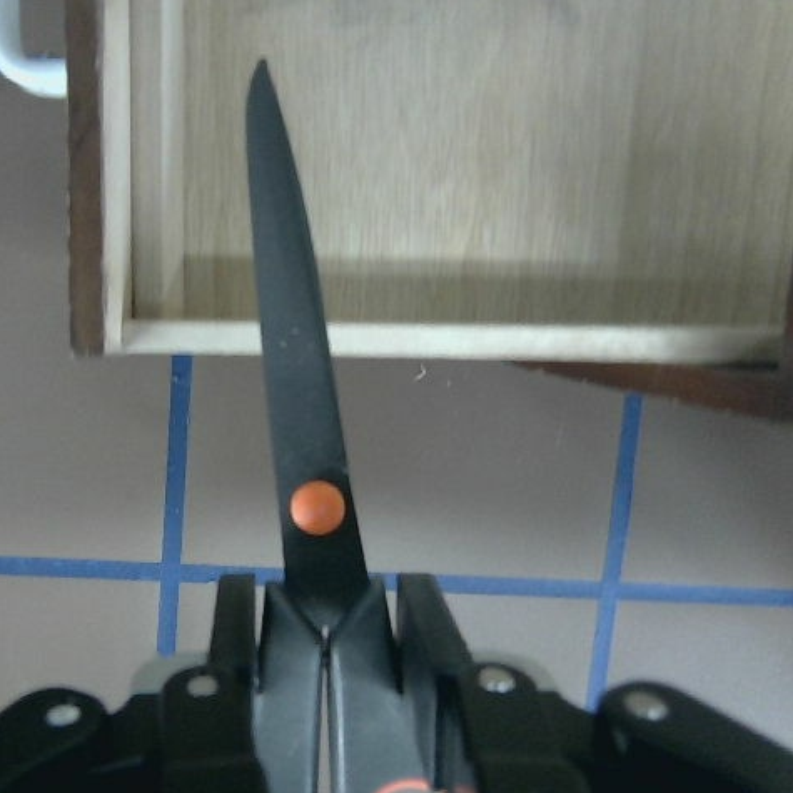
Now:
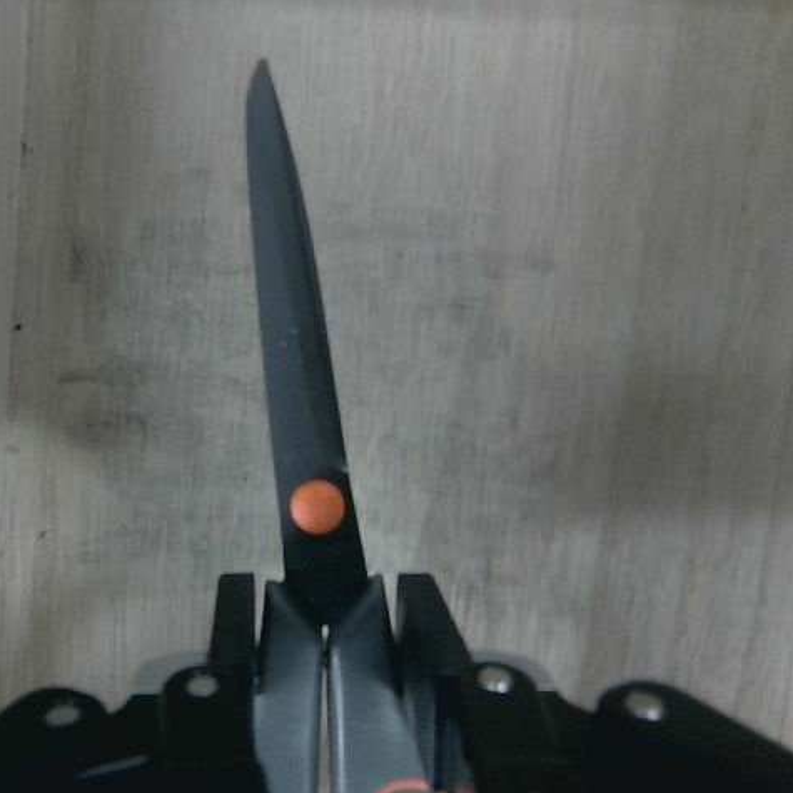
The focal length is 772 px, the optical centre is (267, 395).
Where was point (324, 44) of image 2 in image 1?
out of view
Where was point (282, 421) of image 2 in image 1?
moved
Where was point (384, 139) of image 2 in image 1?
out of view
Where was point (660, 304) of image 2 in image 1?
out of view
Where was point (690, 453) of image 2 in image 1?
out of view
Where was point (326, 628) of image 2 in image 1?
moved
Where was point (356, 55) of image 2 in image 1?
out of view
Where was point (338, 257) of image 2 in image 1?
out of view
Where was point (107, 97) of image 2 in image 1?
out of view
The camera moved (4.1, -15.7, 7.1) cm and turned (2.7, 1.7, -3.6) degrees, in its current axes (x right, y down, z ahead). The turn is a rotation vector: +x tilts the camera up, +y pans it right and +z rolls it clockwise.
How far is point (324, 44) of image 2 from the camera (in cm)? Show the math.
In image 1: out of view, so can't triangulate
Estimated depth ≈ 19.1 cm
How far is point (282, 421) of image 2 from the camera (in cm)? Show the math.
In image 1: it moved, so can't triangulate
Estimated depth ≈ 14.4 cm
